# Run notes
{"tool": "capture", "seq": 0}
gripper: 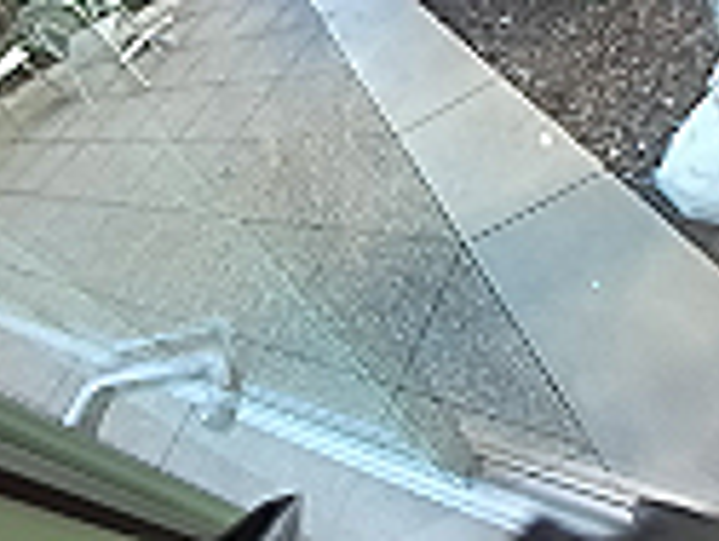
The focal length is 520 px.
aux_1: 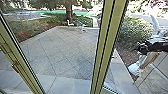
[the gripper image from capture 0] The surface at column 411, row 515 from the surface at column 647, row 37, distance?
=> Around 170 centimetres.
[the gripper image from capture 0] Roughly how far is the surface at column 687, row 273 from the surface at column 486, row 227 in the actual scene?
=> Around 58 centimetres.
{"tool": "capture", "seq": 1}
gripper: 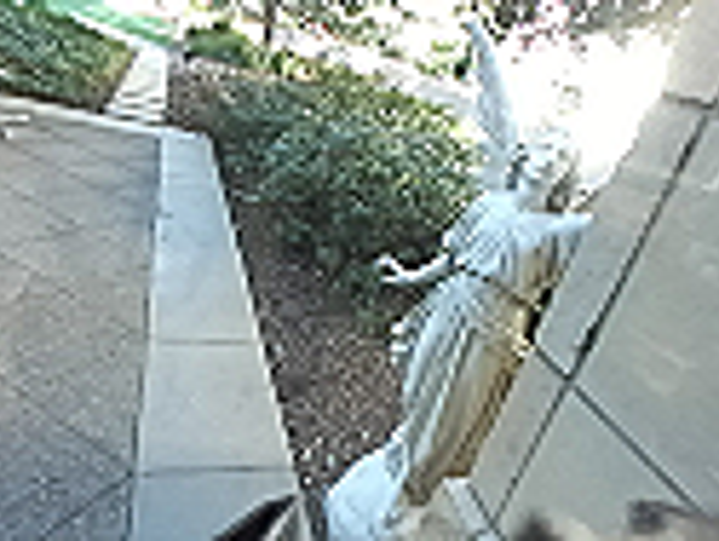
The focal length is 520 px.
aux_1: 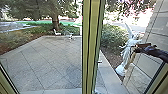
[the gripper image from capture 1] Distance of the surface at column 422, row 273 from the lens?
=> Around 129 centimetres.
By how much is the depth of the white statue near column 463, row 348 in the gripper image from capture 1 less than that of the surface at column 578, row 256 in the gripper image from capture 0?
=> 26 centimetres.
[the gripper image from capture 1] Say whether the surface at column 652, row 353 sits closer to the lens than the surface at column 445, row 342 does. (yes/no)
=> Yes.
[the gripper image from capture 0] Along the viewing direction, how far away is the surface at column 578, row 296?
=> Around 131 centimetres.
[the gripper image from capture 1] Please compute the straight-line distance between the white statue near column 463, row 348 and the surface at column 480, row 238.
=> Around 26 centimetres.
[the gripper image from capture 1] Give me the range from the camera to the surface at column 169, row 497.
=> Around 149 centimetres.
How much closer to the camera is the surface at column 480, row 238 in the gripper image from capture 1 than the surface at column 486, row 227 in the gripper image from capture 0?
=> 49 centimetres.
